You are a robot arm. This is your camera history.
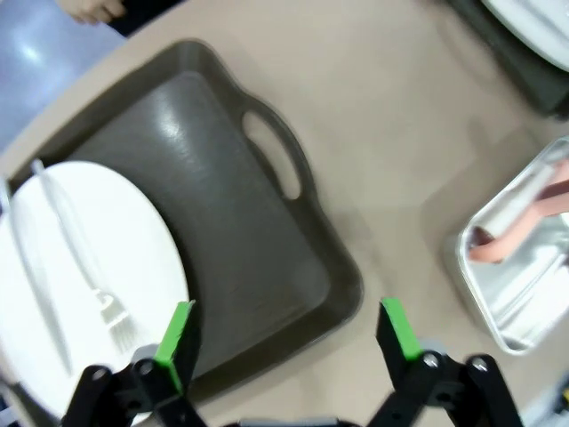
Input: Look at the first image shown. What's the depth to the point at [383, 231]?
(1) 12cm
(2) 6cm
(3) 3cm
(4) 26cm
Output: 4
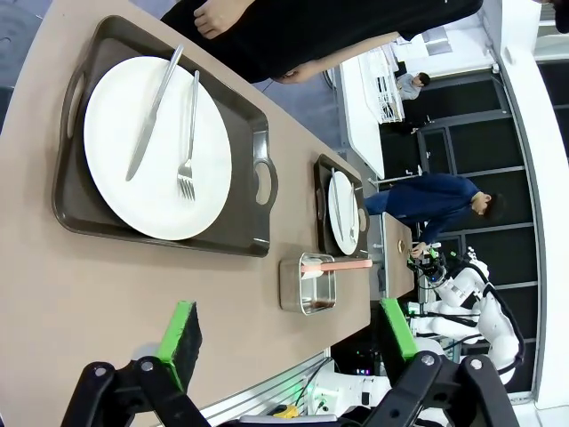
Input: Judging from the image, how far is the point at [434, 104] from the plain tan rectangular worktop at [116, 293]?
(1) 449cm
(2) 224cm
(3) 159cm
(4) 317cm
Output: 1
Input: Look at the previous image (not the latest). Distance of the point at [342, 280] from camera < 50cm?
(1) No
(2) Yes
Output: 2
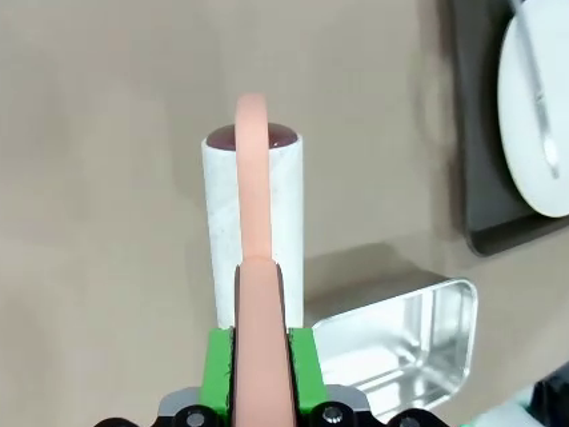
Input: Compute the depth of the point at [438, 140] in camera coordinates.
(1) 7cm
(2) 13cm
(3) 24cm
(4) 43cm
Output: 4
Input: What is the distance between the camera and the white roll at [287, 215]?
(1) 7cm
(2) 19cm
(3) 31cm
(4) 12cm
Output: 2
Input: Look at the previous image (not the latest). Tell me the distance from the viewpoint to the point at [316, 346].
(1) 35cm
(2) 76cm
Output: 2
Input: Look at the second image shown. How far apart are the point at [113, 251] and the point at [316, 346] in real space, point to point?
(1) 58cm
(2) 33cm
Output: 1
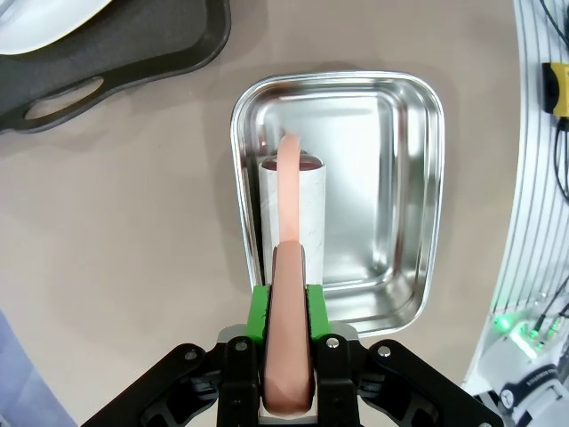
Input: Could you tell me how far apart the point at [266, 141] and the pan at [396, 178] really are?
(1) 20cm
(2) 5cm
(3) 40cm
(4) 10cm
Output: 4
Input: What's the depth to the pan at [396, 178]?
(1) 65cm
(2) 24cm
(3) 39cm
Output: 2
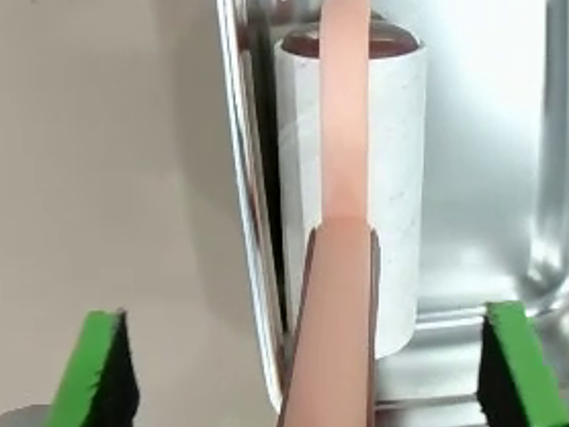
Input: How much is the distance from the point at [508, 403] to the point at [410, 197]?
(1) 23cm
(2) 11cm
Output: 2
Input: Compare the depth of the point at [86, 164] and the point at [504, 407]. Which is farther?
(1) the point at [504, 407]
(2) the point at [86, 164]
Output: 2
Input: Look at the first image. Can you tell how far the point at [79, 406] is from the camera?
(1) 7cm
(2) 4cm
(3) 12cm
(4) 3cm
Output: 1
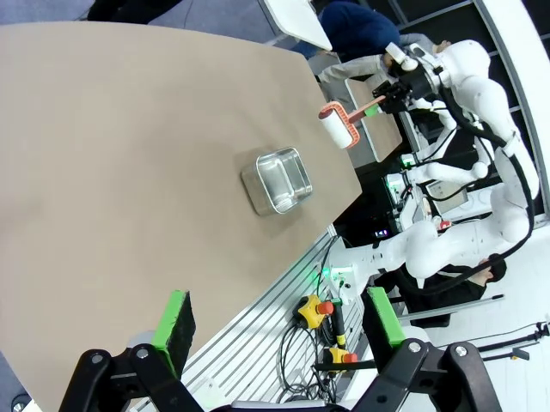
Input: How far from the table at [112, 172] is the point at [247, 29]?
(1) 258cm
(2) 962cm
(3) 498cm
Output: 1
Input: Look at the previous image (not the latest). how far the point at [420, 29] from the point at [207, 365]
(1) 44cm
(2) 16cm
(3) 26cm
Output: 2
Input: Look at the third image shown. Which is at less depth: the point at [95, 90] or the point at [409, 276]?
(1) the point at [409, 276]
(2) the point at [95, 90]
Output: 2
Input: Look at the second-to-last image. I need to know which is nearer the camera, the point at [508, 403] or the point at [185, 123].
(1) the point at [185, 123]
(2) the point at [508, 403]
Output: 2
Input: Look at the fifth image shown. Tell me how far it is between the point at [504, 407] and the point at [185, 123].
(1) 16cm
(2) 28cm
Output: 1
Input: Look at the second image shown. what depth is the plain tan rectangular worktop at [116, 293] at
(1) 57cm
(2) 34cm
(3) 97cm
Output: 2
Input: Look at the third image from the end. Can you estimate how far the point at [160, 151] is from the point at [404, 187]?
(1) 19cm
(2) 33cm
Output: 1
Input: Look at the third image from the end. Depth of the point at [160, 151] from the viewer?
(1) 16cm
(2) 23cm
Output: 2
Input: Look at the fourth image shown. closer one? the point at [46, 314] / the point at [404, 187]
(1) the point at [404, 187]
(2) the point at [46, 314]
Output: 1
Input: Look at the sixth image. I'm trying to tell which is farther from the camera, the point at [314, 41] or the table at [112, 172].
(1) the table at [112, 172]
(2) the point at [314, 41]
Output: 2
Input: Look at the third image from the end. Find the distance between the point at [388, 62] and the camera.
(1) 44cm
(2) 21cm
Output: 2
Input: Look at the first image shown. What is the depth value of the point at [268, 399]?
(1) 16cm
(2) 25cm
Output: 2
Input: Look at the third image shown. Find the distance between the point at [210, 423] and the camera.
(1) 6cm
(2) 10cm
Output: 2
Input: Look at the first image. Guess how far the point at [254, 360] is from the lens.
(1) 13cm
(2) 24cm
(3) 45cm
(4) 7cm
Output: 2
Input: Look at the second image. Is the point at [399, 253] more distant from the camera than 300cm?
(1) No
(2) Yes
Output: 1
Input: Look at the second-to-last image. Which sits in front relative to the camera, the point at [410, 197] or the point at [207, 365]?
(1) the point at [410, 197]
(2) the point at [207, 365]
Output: 1
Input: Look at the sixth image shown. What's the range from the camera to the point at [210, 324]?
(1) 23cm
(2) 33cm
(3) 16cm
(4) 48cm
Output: 4
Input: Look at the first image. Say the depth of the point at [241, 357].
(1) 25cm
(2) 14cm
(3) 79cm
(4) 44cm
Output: 1
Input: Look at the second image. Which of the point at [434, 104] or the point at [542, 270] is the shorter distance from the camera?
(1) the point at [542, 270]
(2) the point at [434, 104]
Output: 1
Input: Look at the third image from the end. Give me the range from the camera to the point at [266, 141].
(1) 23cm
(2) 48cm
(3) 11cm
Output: 1
